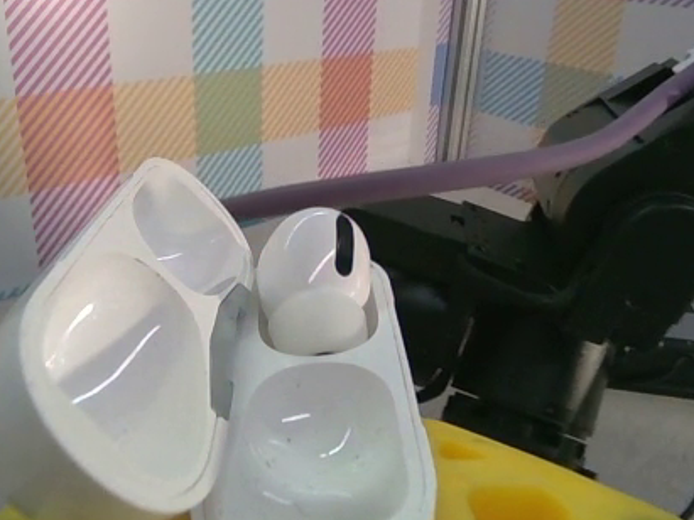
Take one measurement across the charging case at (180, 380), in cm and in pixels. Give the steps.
Actual span: about 4.0 cm
Opposite edges: (21, 299), (433, 508)
Span in the image = sqrt((433 - 21)^2 + (508 - 299)^2) = 462 px
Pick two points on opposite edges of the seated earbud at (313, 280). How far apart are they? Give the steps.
Actual span: about 1.4 cm
Opposite edges: (259, 283), (368, 278)
Span in the image = sqrt((368 - 259)^2 + (283 - 278)^2) = 109 px
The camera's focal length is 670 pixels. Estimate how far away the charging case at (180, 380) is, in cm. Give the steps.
Depth = focal length * actual span / span in the image = 670 * 4.0 / 462 = 5.8 cm
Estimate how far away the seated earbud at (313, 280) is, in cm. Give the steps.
Depth = focal length * actual span / span in the image = 670 * 1.4 / 109 = 8.6 cm
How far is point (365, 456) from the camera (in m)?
0.064
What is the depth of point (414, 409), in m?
0.070
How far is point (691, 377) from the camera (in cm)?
48.8
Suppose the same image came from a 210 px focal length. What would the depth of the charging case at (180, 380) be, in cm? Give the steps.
Depth = focal length * actual span / span in the image = 210 * 4.0 / 462 = 1.8 cm
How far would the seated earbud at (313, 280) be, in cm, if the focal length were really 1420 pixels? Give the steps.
Depth = focal length * actual span / span in the image = 1420 * 1.4 / 109 = 18.2 cm
